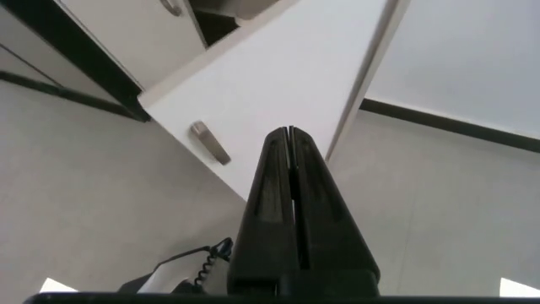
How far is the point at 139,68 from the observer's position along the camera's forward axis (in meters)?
0.720

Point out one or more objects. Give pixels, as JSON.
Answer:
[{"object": "handle", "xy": [209, 141]}]

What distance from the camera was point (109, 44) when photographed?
62.6 cm

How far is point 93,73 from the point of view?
0.840 meters
